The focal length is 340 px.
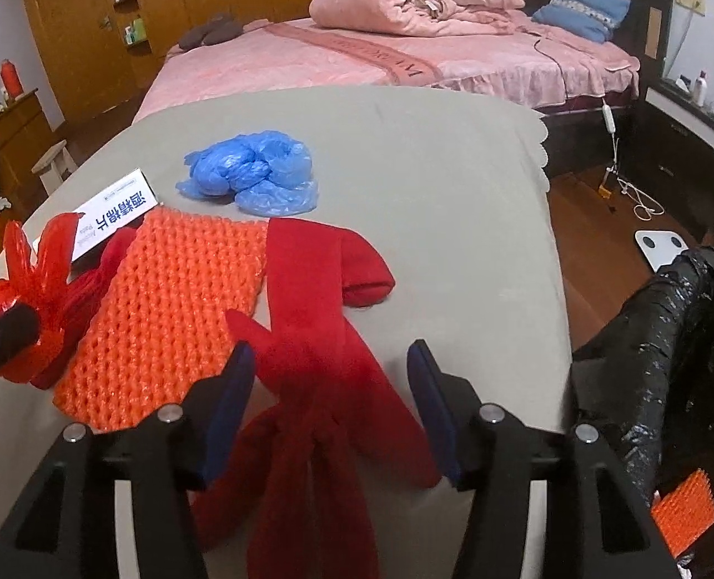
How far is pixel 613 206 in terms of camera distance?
95.3 cm

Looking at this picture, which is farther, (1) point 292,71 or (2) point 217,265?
(1) point 292,71

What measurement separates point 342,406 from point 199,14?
10.748 ft

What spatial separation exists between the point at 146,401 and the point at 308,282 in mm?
97

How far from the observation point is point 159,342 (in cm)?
14.6

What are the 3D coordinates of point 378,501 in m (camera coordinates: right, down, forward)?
(0.010, 0.082, 0.113)

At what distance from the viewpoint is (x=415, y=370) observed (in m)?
0.11

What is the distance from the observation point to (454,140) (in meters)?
0.28

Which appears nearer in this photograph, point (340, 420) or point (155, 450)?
point (155, 450)

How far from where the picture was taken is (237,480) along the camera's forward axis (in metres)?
0.11

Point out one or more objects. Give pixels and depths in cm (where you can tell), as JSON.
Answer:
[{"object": "black trash bag", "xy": [664, 346]}, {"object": "orange foam net", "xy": [175, 313]}, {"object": "pink bed", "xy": [386, 57], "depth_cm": 69.6}, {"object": "dark nightstand", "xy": [686, 152]}, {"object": "red bag", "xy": [49, 283], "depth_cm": 10.1}, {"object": "red glove", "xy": [331, 346], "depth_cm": 14.4}]

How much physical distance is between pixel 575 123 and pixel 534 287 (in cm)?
113.6

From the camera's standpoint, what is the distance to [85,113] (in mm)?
2368

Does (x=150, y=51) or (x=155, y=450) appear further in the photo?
(x=150, y=51)

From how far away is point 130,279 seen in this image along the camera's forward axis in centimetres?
16.1

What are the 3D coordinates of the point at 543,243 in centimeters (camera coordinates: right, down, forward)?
(12.2, -2.8, 19.6)

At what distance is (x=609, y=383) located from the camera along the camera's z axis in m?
0.11

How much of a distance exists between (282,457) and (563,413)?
4.81 inches
